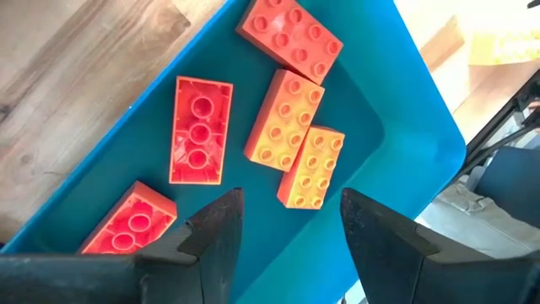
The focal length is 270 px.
If this photo were cropped to just its right half, would most of the blue tray located at <383, 105> survive the crop?
yes
Compared with the right side of the image, does the left side show more or less of the blue tray located at <383, 105>?
less
